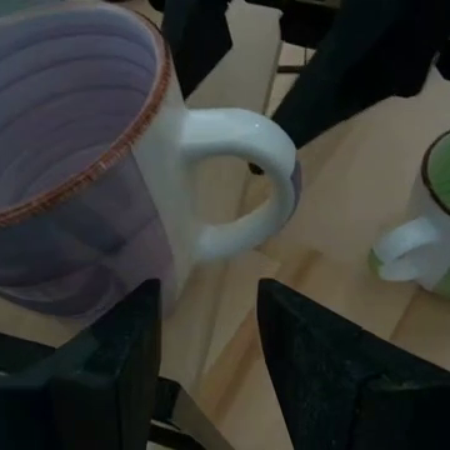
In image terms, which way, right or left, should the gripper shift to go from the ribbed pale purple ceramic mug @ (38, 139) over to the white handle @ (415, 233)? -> Right.
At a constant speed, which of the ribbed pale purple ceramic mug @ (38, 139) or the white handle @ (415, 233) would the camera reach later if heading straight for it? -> The white handle.
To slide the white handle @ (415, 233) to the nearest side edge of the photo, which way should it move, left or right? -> Right.
